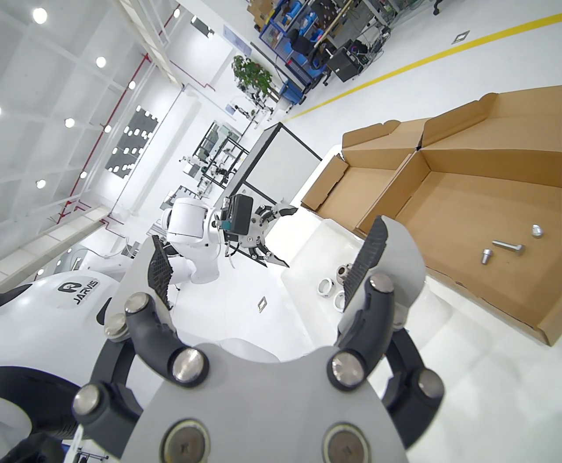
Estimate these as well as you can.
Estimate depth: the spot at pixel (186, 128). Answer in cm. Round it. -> 536 cm
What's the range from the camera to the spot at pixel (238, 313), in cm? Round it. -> 245 cm
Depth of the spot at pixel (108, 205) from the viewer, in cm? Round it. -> 573 cm
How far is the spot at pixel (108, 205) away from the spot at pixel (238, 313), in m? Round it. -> 5.47 m
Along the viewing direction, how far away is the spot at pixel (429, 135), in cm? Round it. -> 43 cm
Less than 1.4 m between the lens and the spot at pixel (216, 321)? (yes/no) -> No
